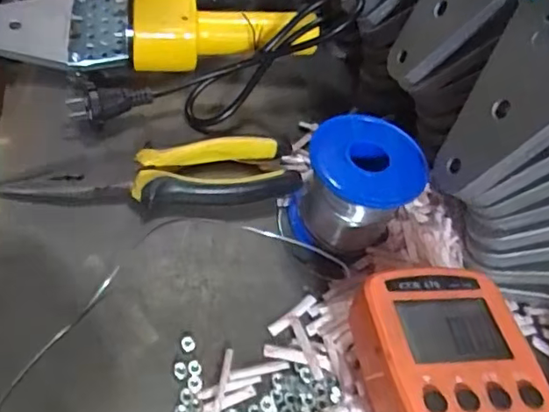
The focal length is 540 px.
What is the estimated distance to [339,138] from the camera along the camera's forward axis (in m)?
0.308

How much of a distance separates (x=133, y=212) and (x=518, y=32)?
0.225 meters

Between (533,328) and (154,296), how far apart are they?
0.212 m

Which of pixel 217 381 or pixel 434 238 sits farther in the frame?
pixel 434 238

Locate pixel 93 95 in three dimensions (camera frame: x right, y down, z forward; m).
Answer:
(-0.119, -0.071, 0.331)

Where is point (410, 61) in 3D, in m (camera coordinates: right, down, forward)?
(0.079, -0.086, 0.323)

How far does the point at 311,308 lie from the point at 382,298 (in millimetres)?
67

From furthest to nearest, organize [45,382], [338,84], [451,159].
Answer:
[338,84]
[451,159]
[45,382]

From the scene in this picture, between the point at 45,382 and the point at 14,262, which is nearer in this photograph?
the point at 45,382

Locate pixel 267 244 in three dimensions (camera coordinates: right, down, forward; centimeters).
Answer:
(-0.6, 2.2, 33.1)

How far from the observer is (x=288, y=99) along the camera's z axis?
40.8cm

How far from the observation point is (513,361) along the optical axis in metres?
0.252

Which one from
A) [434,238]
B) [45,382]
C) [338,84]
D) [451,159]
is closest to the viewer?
[45,382]

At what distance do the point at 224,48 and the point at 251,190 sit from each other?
12.9 cm

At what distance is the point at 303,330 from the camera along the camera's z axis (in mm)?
306

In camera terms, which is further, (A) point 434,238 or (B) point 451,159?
(A) point 434,238

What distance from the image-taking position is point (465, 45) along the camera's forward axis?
0.990 ft

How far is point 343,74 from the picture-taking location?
0.453m

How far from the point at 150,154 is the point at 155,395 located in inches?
5.36

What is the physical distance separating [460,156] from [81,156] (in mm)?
222

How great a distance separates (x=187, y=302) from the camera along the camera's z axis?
0.301 metres

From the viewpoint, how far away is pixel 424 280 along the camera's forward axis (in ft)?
0.875

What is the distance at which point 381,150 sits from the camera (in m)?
0.311
